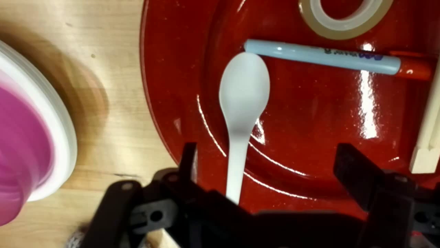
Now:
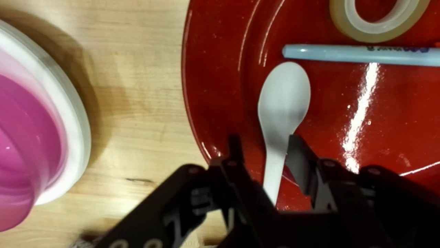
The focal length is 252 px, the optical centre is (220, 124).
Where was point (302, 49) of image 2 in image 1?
[263, 45]
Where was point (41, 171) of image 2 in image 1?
[31, 170]
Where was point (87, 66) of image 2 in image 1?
[67, 69]
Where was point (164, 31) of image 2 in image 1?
[135, 33]
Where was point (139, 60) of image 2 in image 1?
[114, 61]
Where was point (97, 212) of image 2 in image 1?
[92, 205]
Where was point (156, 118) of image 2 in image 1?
[136, 116]
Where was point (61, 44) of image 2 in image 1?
[41, 50]
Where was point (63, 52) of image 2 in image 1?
[44, 57]
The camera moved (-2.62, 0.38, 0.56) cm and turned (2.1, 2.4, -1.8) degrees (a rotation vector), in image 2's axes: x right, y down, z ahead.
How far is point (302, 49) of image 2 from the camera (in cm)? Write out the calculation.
Match in image 1: (263, 45)
Lens distortion: small
With the camera's turn undone = (263, 45) rotated by (-2.1, -2.4, 1.8) degrees = (254, 57)
Shift in x = 254 − 302 = -48 px
Pixels from centre = 254 − 220 = 34 px
Depth = (focal length × move right − pixels from centre × move ahead) ÷ shift = (252 × (-2.62) − 34 × 0.56) ÷ (-48) = (-660.24 − 19.04) ÷ (-48) = -679.28 ÷ (-48) = 14.2 cm
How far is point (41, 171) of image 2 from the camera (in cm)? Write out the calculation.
Match in image 1: (31, 170)
Lens distortion: small
With the camera's turn undone = (31, 170) rotated by (-2.1, -2.4, 1.8) degrees = (11, 175)
Shift in x = 11 − 41 = -30 px
Pixels from centre = 11 − 220 = -209 px
Depth = (focal length × move right − pixels from centre × move ahead) ÷ shift = (252 × (-2.62) − (-209) × 0.56) ÷ (-30) = (-660.24 − (-117.04)) ÷ (-30) = -543.2 ÷ (-30) = 18.1 cm
